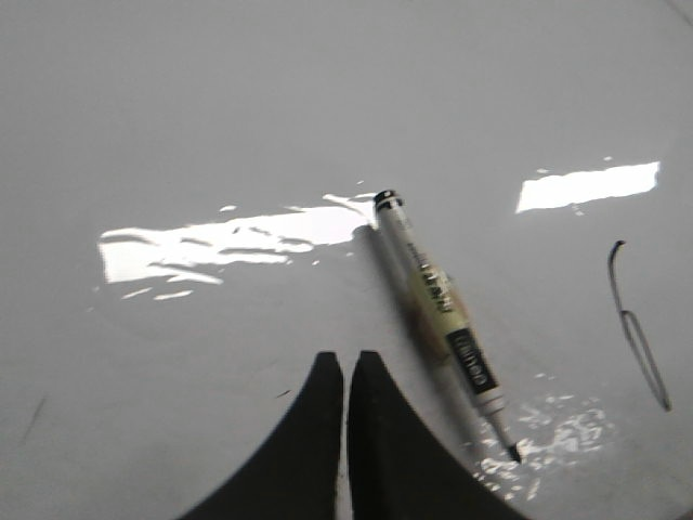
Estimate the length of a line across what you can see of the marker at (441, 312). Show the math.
Physical size ≈ 13.0 cm
Edges: (387, 191), (498, 437)
Size in the image = √((498 - 387)² + (437 - 191)²) = 270 px
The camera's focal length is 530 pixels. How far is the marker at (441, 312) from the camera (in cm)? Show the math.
Distance = focal length × physical size / size in the image = 530 × 13.0 / 270 = 25.5 cm
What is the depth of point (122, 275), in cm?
23.5
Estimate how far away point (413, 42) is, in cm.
39.3
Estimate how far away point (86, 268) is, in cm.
23.2
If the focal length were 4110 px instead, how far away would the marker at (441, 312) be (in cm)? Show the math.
Distance = focal length × physical size / size in the image = 4110 × 13.0 / 270 = 197.9 cm
